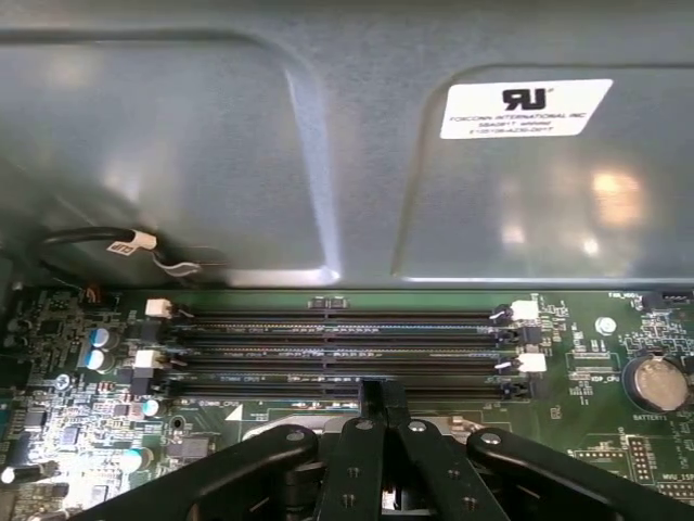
From where the camera is, is the spot at (153,16) the more distant one compared to the grey case wall seen at (325,141)?
no
Judging from the image, how far is the spot at (617,37) from the grey case wall seen at (325,141)? Report lengths in millimeters. Digits only.
57
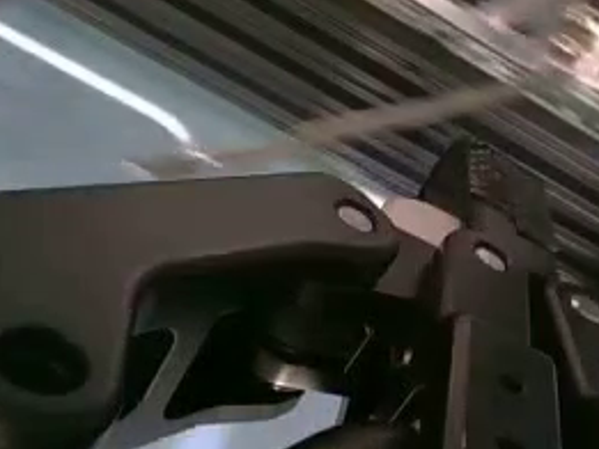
From where the camera is, is the spot at (187,35) the more distant one compared to the spot at (464,166)?
yes
Judging from the image, how far is the thin metal rod seen at (386,113) from the spot at (464,166)? Report lengths in millimeters. Digits only.
36
